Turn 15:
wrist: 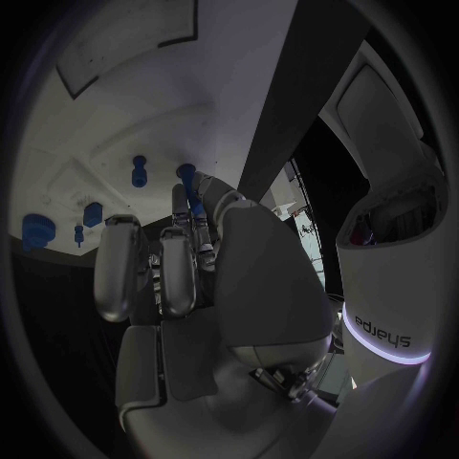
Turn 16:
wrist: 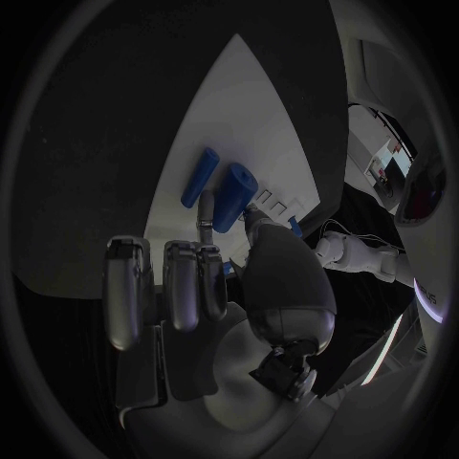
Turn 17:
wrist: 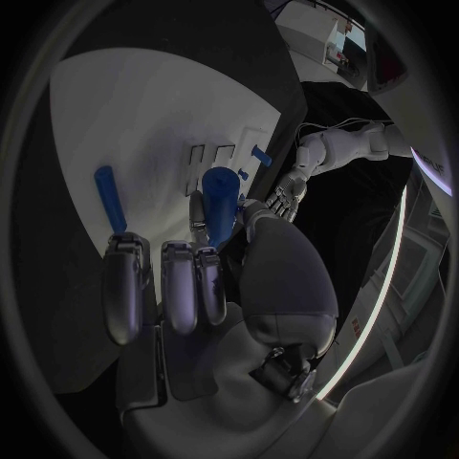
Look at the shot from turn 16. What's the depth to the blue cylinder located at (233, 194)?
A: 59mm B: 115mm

B

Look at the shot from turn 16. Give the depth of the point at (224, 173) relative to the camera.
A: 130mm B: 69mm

A

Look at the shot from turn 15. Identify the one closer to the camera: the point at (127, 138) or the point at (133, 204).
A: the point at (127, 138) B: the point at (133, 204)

A

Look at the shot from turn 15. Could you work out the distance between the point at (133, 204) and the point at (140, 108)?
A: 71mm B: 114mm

B

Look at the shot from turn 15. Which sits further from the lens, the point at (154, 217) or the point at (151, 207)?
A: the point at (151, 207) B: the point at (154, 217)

B

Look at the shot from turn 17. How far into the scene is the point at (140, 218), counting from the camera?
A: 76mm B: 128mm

B

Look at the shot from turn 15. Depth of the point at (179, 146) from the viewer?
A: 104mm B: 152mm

A

